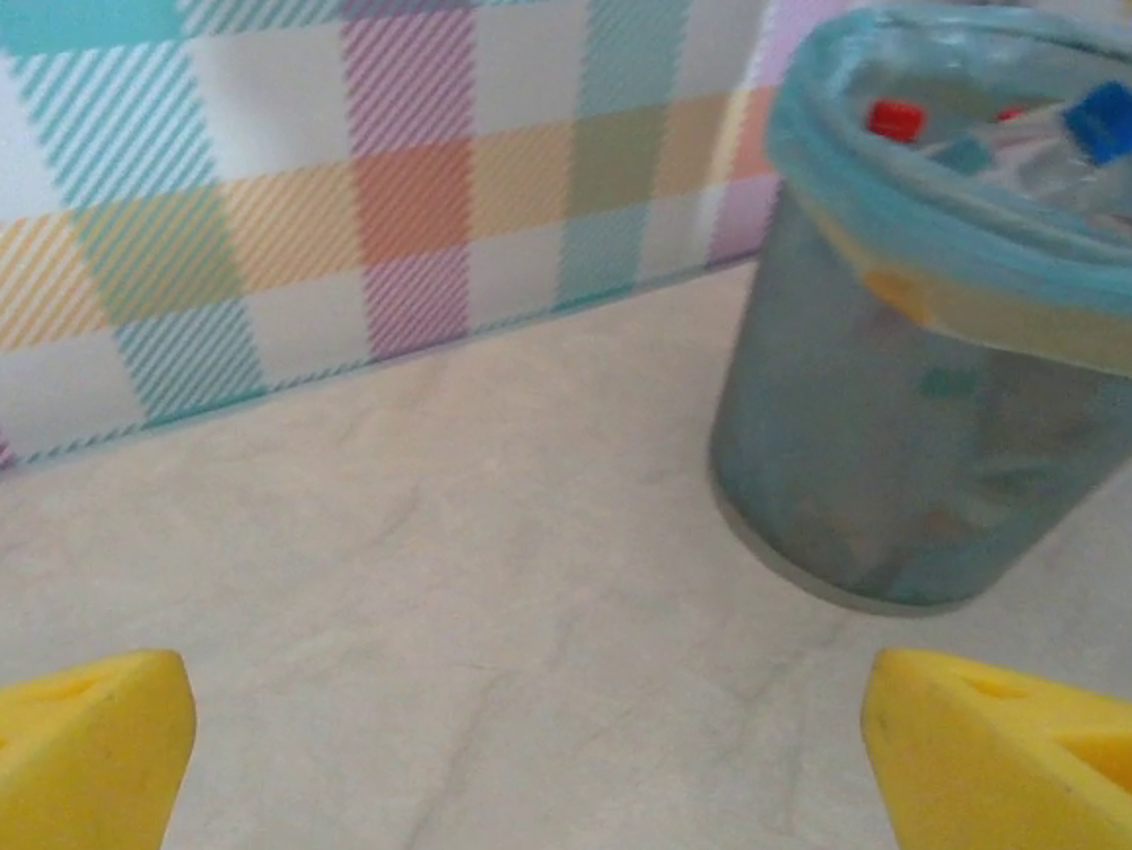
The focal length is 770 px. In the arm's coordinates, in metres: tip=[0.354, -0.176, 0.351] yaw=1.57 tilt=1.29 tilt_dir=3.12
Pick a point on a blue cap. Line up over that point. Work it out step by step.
Blue cap: at (1109, 122)
Where the gripper would land: below the image
Error right in the image ≈ 0.244 m
Error up in the image ≈ 0.262 m
Image right, in the arm's axes = (cos(yaw), sin(yaw)) = (cos(1.57), sin(1.57)) = (0.001, 1.000)
Image up, in the arm's axes = (-sin(yaw), cos(yaw)) = (-1.000, 0.001)
Move = error right × image right + error up × image up = 0.244 × (0.001, 1.000) + 0.262 × (-1.000, 0.001) = (-0.262, 0.244) m
Goal = tip + move = (0.354, -0.176) + (-0.262, 0.244) = (0.092, 0.068) m
Length of the move = √((-0.262)² + 0.244²) = 0.358 m
Already lined up (within 0.02 m)? 0.358 ≥ 0.02, so no
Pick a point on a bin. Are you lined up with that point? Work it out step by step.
Bin: at (944, 373)
Where the gripper would land: below the image
Error right in the image ≈ 0.207 m
Error up in the image ≈ 0.225 m
Image right, in the arm's axes = (cos(yaw), sin(yaw)) = (cos(1.57), sin(1.57)) = (0.001, 1.000)
Image up, in the arm's axes = (-sin(yaw), cos(yaw)) = (-1.000, 0.001)
Move = error right × image right + error up × image up = 0.207 × (0.001, 1.000) + 0.225 × (-1.000, 0.001) = (-0.225, 0.207) m
Goal = tip + move = (0.354, -0.176) + (-0.225, 0.207) = (0.129, 0.031) m
Length of the move = √((-0.225)² + 0.207²) = 0.306 m
Lined up (within 0.02 m)? 0.306 ≥ 0.02, so no
